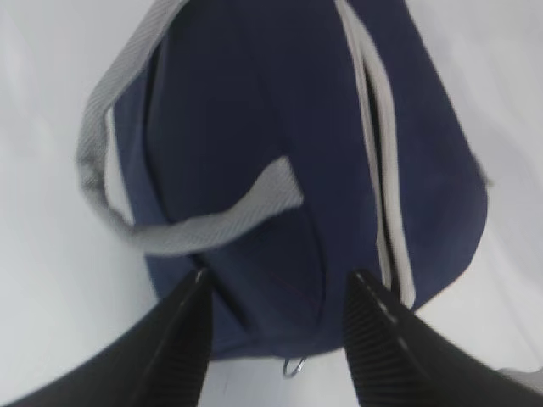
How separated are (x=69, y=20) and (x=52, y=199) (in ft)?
0.538

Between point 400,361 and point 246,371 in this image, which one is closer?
point 400,361

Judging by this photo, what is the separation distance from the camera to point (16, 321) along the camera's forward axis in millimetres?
298

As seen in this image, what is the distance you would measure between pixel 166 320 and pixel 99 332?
26.5 centimetres

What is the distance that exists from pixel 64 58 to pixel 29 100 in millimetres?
49

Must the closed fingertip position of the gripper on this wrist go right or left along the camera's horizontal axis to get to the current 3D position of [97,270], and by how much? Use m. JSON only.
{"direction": "left", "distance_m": 0.138}

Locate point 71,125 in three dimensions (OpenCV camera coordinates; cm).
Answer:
(-16.7, -5.4, 35.1)

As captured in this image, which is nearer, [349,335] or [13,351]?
[349,335]

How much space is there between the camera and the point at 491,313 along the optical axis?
19.53 inches

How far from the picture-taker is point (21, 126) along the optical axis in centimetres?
33.5

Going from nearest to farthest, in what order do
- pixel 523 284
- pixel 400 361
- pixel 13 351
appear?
pixel 400 361, pixel 13 351, pixel 523 284

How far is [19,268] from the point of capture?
0.308 metres

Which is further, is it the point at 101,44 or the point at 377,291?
the point at 101,44

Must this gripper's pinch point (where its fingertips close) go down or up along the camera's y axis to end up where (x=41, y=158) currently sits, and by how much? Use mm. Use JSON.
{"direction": "up", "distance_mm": 56}

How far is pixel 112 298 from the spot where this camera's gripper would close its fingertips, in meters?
0.248

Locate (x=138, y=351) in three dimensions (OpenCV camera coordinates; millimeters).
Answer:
(-24, 30, 77)

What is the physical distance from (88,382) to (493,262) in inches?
21.56

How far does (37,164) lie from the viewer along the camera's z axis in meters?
0.332

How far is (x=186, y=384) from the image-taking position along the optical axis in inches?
3.56

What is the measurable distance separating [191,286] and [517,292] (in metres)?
0.538

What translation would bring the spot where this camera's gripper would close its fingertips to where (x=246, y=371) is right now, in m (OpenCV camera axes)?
(-0.023, 0.123, 0.235)

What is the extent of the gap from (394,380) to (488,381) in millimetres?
17

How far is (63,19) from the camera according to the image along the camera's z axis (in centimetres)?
37.2

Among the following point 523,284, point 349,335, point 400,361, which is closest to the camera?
point 400,361

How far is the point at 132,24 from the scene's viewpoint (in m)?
0.397

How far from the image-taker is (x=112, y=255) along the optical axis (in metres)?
0.336

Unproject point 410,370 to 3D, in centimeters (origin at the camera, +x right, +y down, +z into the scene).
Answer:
(2.3, 3.1, 7.1)
